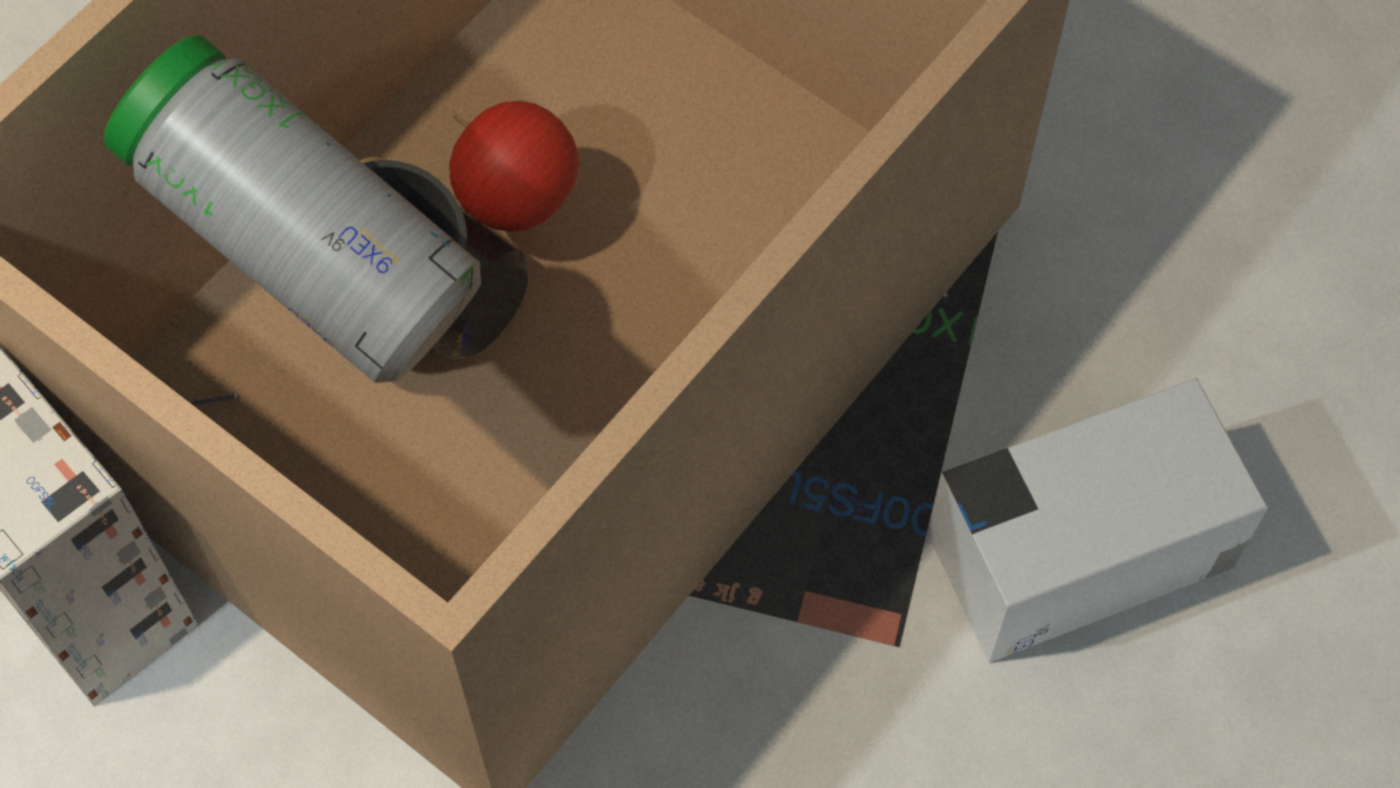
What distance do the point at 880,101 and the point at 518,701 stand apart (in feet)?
1.241

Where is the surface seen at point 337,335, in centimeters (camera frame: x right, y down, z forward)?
(-14.4, -2.3, 91.8)

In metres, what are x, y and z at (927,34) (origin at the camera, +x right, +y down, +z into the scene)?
(0.105, -0.167, 1.067)

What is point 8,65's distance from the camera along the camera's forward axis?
1.191 m

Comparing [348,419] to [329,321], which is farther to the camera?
[348,419]

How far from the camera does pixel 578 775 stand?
1026 mm

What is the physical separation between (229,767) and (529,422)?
21.2cm

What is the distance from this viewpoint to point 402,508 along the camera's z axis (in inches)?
42.50

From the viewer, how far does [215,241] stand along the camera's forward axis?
92.2 cm

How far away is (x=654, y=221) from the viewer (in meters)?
1.147

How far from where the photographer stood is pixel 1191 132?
117.3 cm

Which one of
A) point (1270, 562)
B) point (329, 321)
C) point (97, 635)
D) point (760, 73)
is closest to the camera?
point (329, 321)

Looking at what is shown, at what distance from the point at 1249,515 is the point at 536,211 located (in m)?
0.352

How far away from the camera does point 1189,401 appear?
1.026 m

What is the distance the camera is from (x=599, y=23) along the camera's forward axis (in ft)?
3.934

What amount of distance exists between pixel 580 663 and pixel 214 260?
299 millimetres

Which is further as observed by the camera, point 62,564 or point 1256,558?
point 1256,558
